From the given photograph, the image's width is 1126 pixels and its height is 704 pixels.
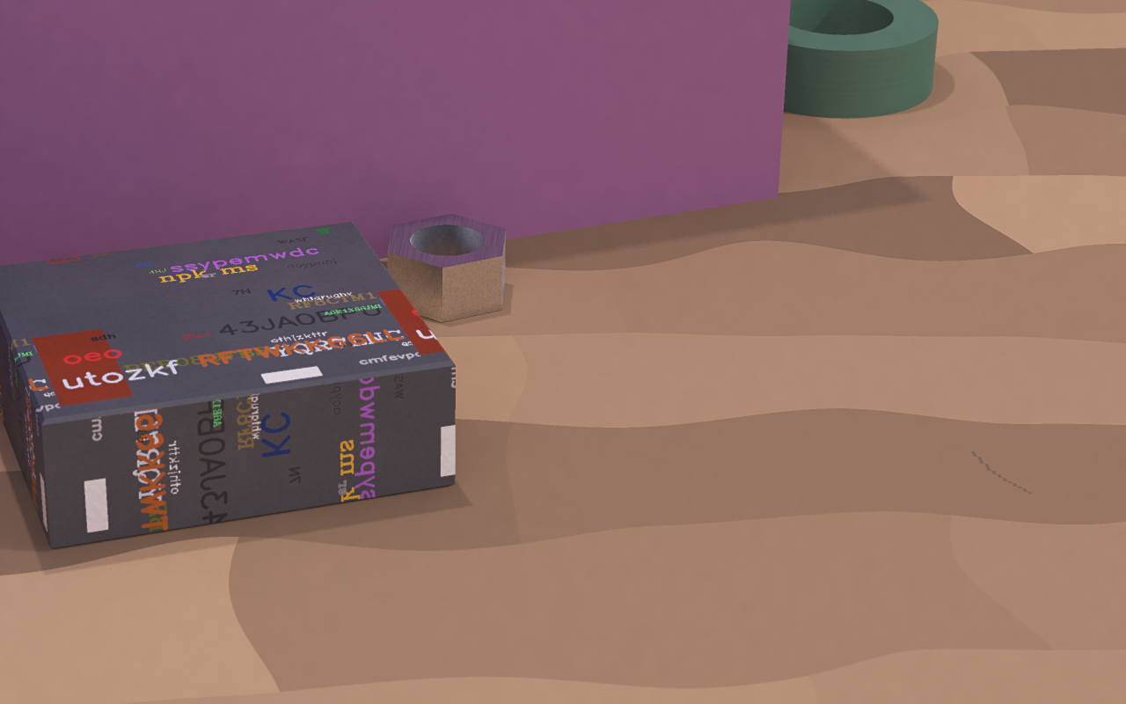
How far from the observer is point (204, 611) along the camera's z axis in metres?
0.489

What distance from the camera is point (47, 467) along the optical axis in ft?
1.633

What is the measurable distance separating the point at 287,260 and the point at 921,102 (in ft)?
0.757

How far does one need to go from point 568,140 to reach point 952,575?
172mm

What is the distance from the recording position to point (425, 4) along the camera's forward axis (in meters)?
0.603

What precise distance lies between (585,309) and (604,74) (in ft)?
0.199

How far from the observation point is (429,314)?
59.7cm

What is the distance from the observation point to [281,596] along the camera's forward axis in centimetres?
49.4

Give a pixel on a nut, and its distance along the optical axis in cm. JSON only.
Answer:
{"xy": [449, 266], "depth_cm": 59.1}

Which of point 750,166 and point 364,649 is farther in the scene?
point 750,166

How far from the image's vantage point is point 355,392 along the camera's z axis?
51.4 centimetres

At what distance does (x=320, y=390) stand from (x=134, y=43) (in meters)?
0.111

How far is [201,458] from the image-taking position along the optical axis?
0.508 meters

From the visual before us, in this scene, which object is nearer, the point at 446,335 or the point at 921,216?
the point at 446,335

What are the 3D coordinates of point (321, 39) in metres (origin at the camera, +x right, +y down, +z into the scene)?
(-0.054, -0.069, 0.596)

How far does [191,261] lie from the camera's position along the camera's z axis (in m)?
0.556

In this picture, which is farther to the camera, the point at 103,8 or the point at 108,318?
the point at 103,8

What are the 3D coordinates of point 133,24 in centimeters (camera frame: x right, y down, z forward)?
(-9.2, -7.0, 57.7)
